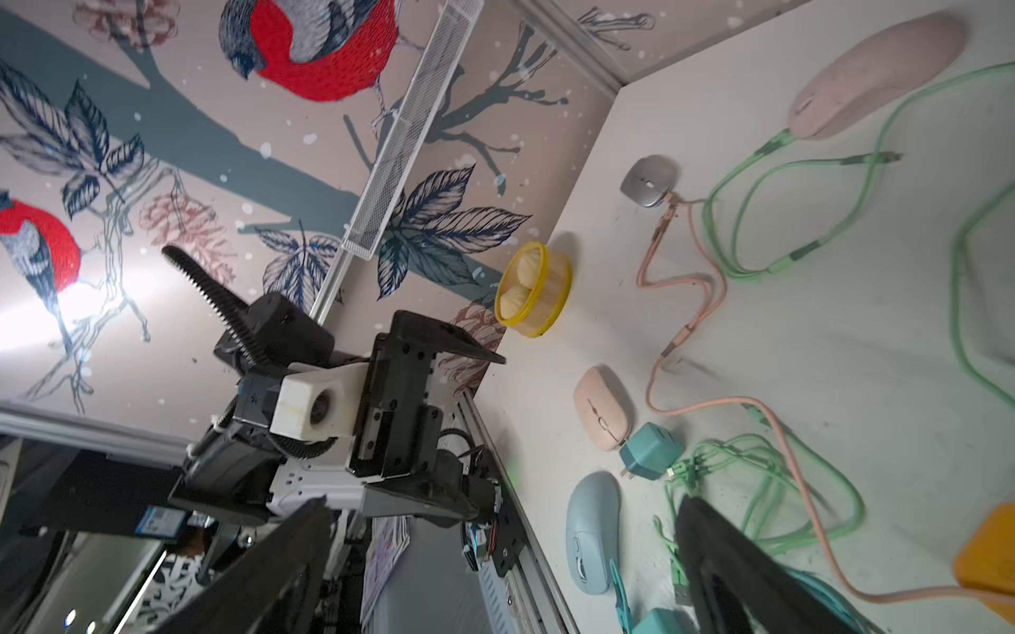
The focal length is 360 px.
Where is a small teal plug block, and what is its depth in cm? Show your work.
Position in the image: (648, 449)
Edge pixels: (631, 473), (668, 431)
Size in the image = √((668 − 631)² + (473 − 431)²) = 56 px
True size ≈ 5.3 cm
Distance = focal length × true size ÷ size in the image = 360 × 5.3 ÷ 56 = 34.1 cm
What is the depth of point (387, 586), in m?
0.836
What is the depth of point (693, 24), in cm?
57.2
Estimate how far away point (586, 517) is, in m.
0.383
